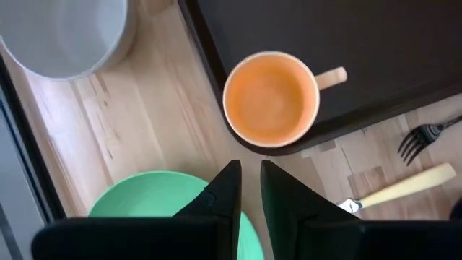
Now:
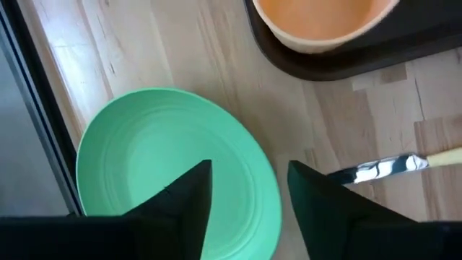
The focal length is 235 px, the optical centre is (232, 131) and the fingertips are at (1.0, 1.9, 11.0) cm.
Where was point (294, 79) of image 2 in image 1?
[260, 154]
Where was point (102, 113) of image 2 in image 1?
[104, 198]
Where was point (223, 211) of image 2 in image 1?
out of view
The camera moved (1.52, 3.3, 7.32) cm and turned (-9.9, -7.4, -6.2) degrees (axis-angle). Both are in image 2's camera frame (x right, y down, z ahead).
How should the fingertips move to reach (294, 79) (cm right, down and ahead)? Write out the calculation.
In image 1: (260, 154)
Lens distortion: small
Corrected for the turn = (260, 154) rotated by (9.9, 7.4, 6.2) degrees = (291, 118)
Shift in y = 118 - 79 = 39 px
Pixels from centre = 118 - 131 = -13 px
Depth = (focal length × move down - pixels from centre × move ahead) / shift = (235 × 3.3 - (-13) × 7.32) / 39 = (775.5 - (-95.16)) / 39 = 870.66 / 39 = 22.3 cm
Right of the camera = (x - centre x) × depth / focal length = (294 - 232) × 22.3 / 235 = 5.9 cm
Down from the camera = (y - centre y) × depth / focal length = (79 - 131) × 22.3 / 235 = -4.9 cm
Offset = (right, down, depth) - fingertips = (5.9, -4.9, 22.3) - (1.0, 1.9, 11.0) = (4.9, -6.8, 11.3) cm
If I closed now, would that point be between the fingertips? no
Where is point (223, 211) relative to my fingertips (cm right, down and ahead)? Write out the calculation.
In image 1: out of view, so can't triangulate
Depth ≈ 27.7 cm
Right of the camera = (x - centre x) × depth / focal length = (223 - 232) × 27.7 / 235 = -1.1 cm
Down from the camera = (y - centre y) × depth / focal length = (211 - 131) × 27.7 / 235 = 9.4 cm
Offset = (right, down, depth) - fingertips = (-1.1, 9.4, 27.7) - (1.0, 1.9, 11.0) = (-2.1, 7.5, 16.7) cm
If I closed now, would that point be between the fingertips? no
